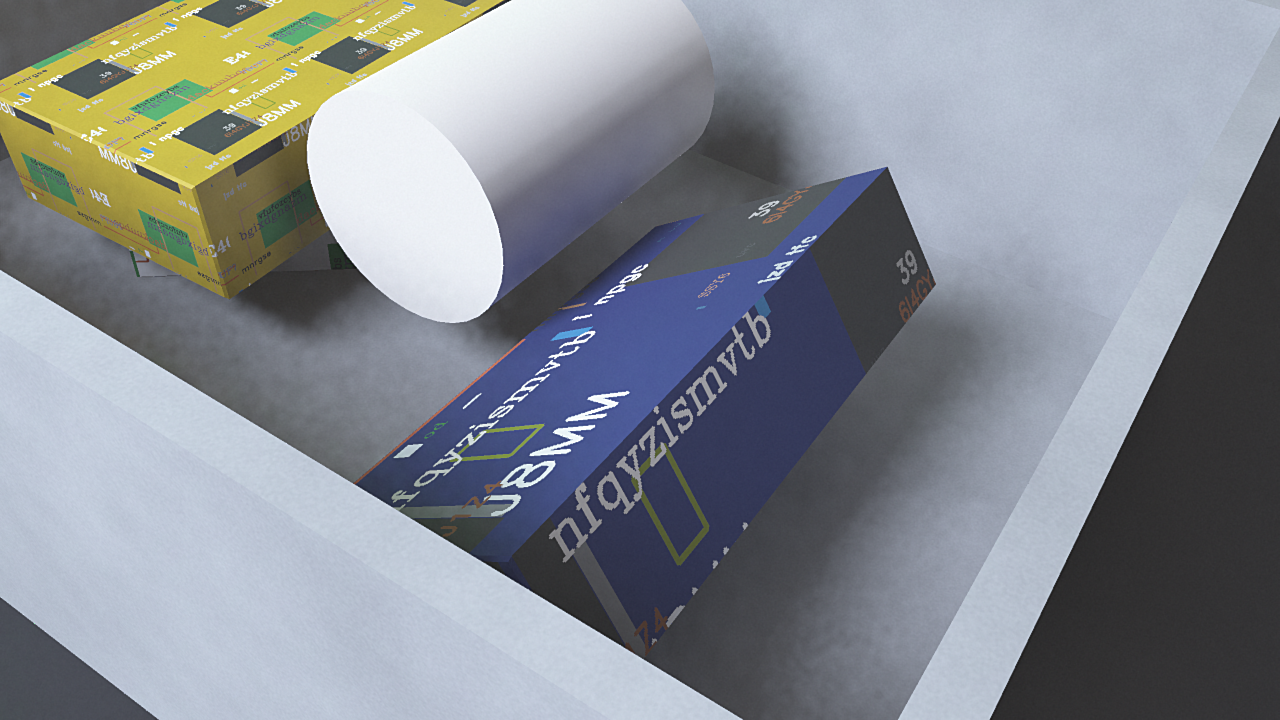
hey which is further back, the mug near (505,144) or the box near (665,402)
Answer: mug
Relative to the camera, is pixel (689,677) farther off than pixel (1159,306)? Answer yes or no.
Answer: yes
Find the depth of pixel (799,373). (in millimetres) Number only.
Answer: 275
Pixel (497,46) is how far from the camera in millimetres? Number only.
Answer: 319
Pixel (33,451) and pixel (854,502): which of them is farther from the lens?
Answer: pixel (854,502)
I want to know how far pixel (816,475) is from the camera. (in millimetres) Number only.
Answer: 339
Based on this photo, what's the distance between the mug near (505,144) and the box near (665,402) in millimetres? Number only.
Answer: 98
